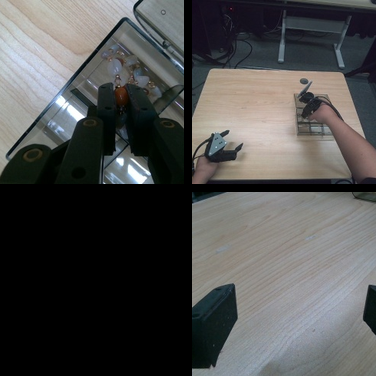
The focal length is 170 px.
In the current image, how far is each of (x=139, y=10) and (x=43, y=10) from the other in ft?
0.269

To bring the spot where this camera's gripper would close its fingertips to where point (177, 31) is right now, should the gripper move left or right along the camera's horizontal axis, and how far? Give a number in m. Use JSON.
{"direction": "right", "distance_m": 0.052}

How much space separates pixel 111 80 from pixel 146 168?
89 millimetres

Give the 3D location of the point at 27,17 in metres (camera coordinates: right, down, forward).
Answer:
(-0.056, -0.065, 0.150)

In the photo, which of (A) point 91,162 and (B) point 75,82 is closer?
(A) point 91,162

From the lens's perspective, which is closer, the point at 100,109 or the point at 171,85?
the point at 100,109

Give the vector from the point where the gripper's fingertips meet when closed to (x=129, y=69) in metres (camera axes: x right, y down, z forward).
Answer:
(0.010, -0.024, 0.014)

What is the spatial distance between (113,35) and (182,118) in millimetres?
92

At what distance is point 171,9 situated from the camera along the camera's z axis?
12.9 centimetres

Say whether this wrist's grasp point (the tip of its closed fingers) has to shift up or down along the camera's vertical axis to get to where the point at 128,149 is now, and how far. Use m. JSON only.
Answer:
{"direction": "down", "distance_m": 0.046}

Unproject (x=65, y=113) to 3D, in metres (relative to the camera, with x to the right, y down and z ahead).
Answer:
(-0.024, 0.019, 0.155)

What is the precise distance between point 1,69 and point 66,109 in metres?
0.072

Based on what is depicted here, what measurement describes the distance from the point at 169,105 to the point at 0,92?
15.5 centimetres

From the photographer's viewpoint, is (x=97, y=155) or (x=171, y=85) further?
(x=171, y=85)

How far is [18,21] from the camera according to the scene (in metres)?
0.151

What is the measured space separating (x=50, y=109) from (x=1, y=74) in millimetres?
56

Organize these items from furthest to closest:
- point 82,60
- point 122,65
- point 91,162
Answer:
point 82,60
point 122,65
point 91,162

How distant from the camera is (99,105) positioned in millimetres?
83

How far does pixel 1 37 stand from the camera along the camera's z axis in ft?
0.511

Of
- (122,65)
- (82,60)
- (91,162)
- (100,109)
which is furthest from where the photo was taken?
(82,60)

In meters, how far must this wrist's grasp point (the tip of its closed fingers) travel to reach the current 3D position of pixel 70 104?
0.056

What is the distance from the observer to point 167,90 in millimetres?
136

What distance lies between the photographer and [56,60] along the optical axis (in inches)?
5.93

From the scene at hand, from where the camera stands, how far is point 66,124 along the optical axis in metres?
0.156

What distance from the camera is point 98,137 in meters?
0.065

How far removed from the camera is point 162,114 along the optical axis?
5.47 inches

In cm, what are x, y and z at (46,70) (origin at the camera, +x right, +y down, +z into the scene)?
(-4.1, -2.0, 15.3)
